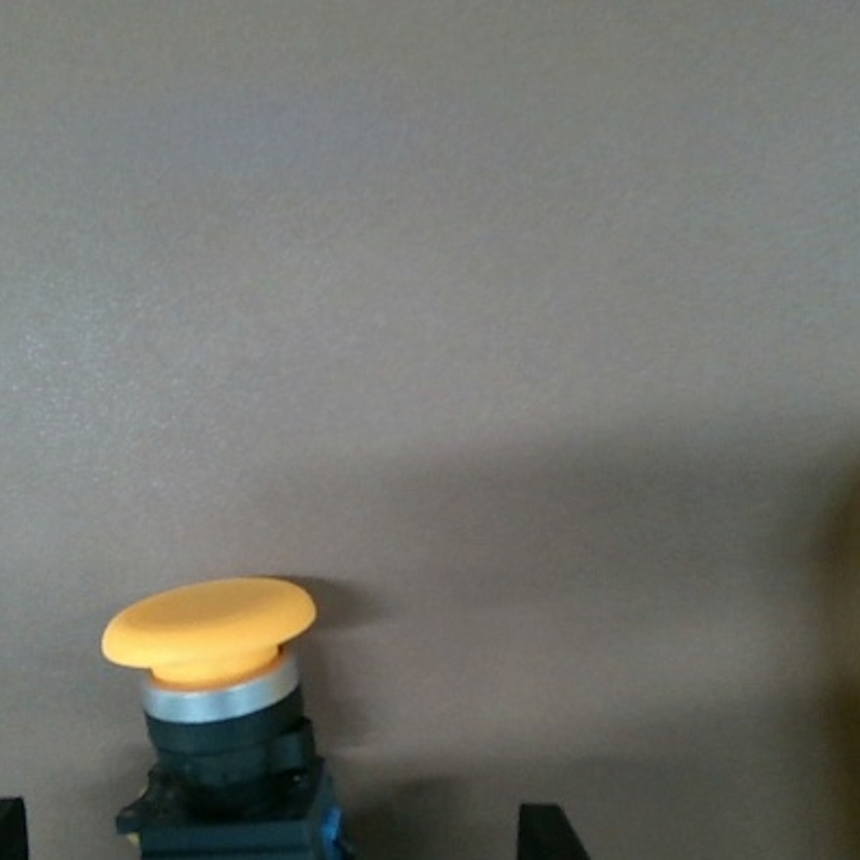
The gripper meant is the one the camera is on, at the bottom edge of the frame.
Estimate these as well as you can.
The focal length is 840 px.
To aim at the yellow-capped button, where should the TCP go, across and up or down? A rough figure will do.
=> I'd say 1cm left and 4cm up.
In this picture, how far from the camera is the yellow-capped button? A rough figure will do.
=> Maybe 14cm.
